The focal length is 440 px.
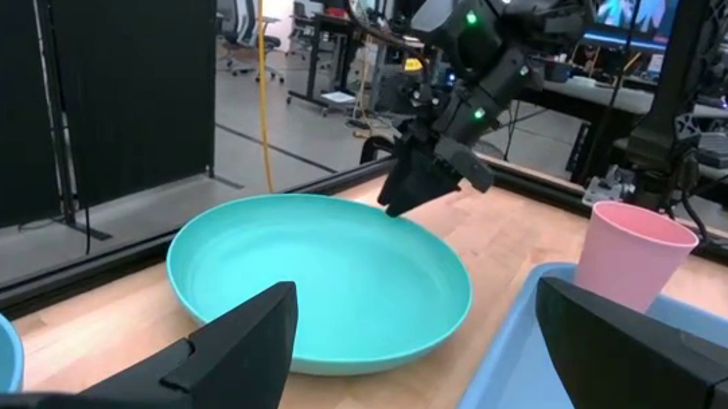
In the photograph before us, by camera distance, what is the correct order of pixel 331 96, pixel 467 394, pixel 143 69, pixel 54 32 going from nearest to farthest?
pixel 467 394 → pixel 54 32 → pixel 143 69 → pixel 331 96

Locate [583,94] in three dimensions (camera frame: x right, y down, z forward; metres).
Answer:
(0.566, -0.282, 1.113)

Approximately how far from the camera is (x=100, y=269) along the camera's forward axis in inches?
13.58

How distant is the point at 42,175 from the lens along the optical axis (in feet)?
6.184

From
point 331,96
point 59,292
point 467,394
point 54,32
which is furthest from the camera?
point 331,96

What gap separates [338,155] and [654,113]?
3061mm

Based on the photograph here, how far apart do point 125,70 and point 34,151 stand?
538mm

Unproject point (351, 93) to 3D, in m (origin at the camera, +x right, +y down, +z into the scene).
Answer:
(-0.140, -1.306, 5.186)

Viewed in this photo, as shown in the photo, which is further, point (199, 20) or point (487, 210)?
point (199, 20)

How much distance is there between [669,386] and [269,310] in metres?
0.069

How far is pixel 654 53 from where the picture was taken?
1.346 meters

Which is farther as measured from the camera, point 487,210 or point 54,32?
point 54,32

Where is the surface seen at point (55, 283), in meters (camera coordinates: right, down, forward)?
(-0.226, 0.058, 0.321)

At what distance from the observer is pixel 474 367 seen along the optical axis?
0.329 m

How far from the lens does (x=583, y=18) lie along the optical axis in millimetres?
413

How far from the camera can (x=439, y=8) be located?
15.27 inches

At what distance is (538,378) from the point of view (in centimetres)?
32.8

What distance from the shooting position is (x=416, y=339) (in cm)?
33.3

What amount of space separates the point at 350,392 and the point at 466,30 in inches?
12.23

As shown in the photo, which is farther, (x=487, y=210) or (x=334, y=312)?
(x=487, y=210)

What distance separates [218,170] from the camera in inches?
114.22

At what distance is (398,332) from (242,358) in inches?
11.18

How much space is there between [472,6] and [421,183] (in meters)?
0.166
